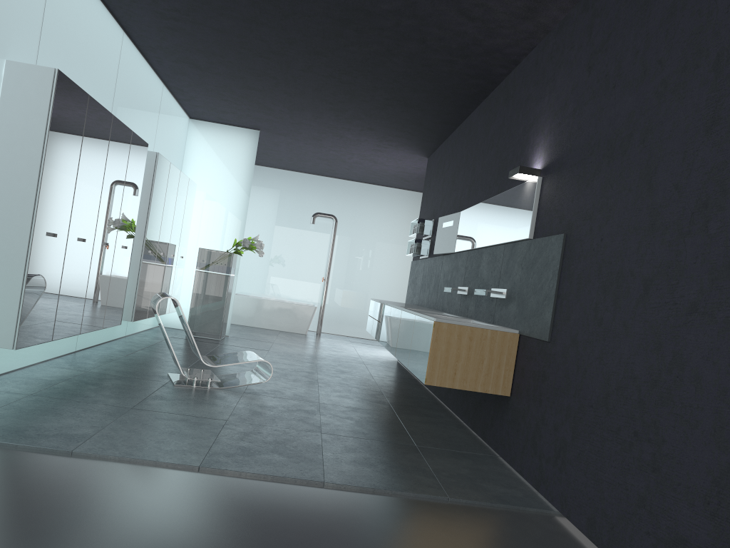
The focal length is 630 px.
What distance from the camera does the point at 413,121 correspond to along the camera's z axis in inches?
369

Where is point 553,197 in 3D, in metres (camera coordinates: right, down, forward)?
(1.50, -0.72, 5.02)

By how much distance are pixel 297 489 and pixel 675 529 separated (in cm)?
205

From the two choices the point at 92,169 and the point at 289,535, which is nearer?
the point at 289,535

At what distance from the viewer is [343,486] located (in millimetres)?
3982

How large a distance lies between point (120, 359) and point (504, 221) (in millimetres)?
4599

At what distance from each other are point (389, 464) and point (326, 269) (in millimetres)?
10278

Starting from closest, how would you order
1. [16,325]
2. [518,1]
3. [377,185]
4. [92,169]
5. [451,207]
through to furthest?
[16,325] < [518,1] < [92,169] < [451,207] < [377,185]

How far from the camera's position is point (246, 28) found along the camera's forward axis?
673cm

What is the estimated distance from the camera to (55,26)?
5.63 meters

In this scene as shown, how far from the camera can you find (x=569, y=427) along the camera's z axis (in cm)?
411

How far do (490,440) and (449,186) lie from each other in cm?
462

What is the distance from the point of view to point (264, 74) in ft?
27.0

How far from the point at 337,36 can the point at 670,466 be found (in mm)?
5287

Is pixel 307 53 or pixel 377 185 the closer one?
pixel 307 53

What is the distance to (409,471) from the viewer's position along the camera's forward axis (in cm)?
451

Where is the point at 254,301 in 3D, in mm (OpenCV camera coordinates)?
(-2473, 305, 14102)

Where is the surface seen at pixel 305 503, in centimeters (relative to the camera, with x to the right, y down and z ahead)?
(-34, 123, 360)

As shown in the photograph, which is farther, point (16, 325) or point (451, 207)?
point (451, 207)

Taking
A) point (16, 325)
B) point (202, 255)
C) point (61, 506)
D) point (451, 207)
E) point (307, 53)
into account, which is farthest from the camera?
point (202, 255)

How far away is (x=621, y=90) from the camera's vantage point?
4100mm

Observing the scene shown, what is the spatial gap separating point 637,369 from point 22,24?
519 cm

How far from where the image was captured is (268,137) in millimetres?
11983
